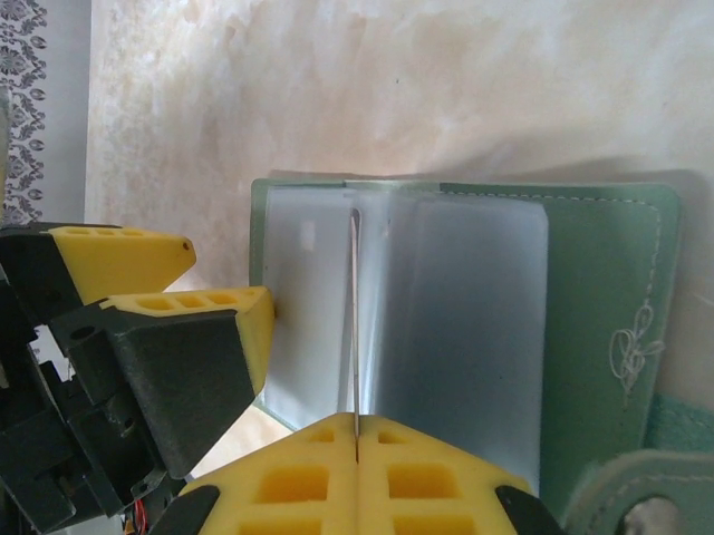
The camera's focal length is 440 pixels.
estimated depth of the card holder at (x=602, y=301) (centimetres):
9.6
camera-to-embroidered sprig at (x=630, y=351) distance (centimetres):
9.3
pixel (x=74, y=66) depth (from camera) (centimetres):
53.0
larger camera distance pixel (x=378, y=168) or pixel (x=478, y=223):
pixel (x=378, y=168)
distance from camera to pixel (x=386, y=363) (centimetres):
13.2
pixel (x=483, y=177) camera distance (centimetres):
12.0
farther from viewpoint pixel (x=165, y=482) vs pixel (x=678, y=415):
pixel (x=165, y=482)
